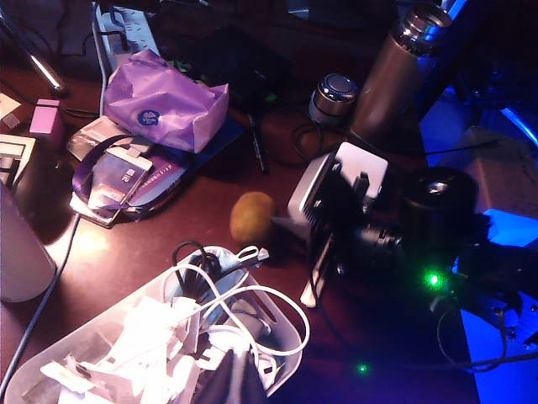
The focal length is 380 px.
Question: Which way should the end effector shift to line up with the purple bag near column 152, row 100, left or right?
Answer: Left

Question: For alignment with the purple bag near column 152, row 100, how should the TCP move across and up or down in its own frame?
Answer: Left: 15.2 centimeters; down: 4.2 centimeters

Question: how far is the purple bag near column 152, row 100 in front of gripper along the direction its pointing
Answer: Approximately 42.1 centimeters

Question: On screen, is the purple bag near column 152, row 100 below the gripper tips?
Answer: No

